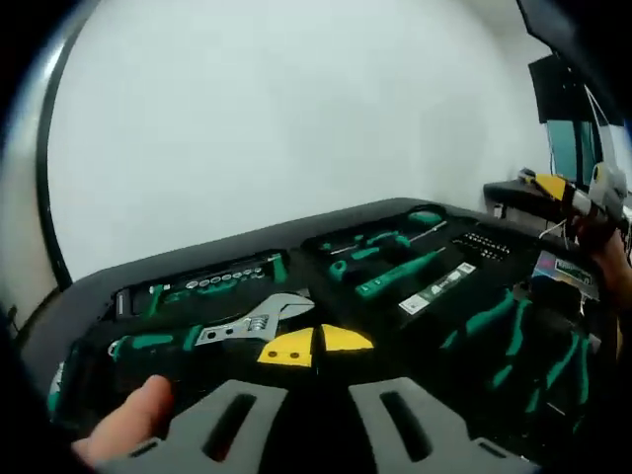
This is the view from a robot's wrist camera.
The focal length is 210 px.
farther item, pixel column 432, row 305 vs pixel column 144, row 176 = pixel column 144, row 176
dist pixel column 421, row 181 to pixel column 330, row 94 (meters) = 0.443
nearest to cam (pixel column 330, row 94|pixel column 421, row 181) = pixel column 330, row 94
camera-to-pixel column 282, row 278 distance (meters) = 0.203
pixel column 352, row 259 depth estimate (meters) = 0.229
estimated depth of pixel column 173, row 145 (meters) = 0.386
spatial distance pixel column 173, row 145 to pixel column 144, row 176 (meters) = 0.110
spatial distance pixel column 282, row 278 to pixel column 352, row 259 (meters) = 0.079
